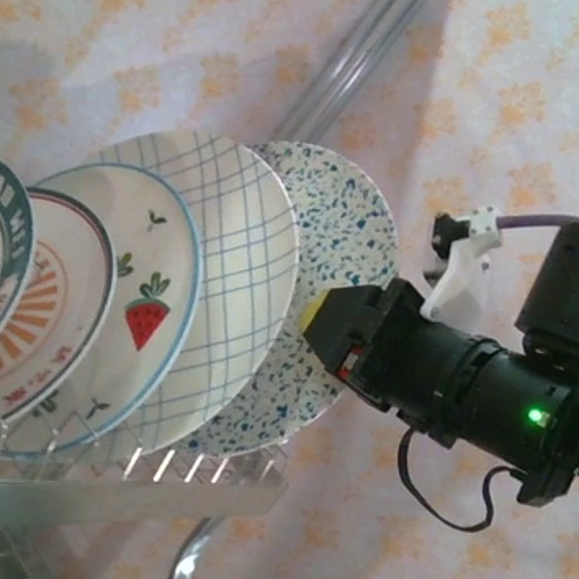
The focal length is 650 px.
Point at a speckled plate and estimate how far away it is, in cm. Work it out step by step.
Pixel: (344, 233)
Edge pixels: (268, 446), (339, 156)
Size in the image = sqrt((339 - 268)^2 + (446 - 156)^2) = 299 px
True size ≈ 22.2 cm
Depth = focal length * true size / size in the image = 650 * 22.2 / 299 = 48.3 cm
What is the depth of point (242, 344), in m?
0.403
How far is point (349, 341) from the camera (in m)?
0.373
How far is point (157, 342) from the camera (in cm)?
38.8
